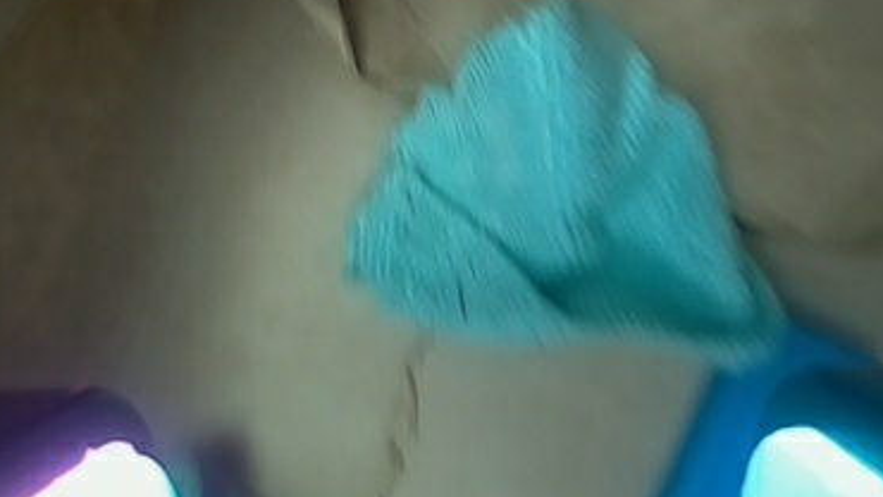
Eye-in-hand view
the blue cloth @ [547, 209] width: 0.069 meters
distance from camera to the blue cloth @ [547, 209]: 0.149 meters
